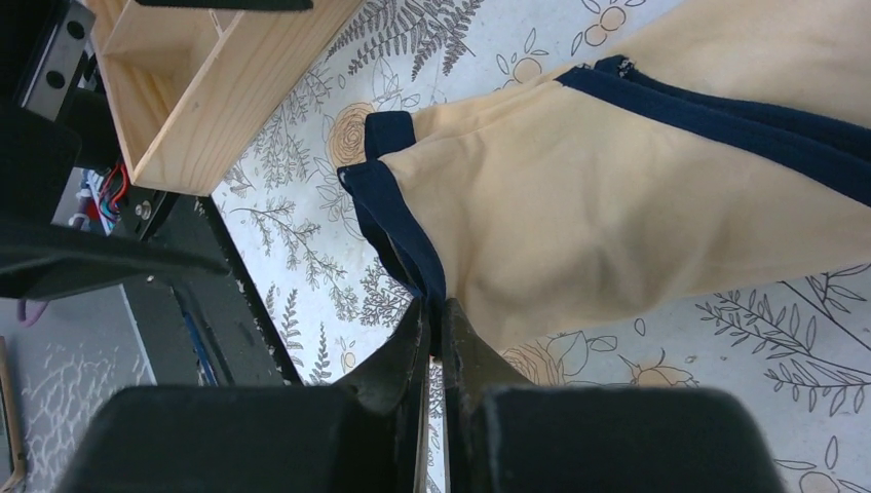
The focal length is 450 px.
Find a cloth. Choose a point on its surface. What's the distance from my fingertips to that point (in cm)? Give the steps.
Where the fingertips would meet: at (437, 306), depth ~ 14.9 cm
Cloth: at (684, 199), depth ~ 13.8 cm
Ahead = object depth - fingertip depth = 13.8 - 14.9 = -1.1 cm
Right of the fingertips ~ 7.7 cm
Down from the fingertips ~ -3.5 cm
Total distance = sqrt(ahead**2 + right**2 + down**2) = sqrt((-1.1)**2 + 7.7**2 + (-3.5)**2) = 8.5 cm
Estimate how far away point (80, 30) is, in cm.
16.1
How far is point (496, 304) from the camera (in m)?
0.160
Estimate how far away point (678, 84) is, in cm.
14.5
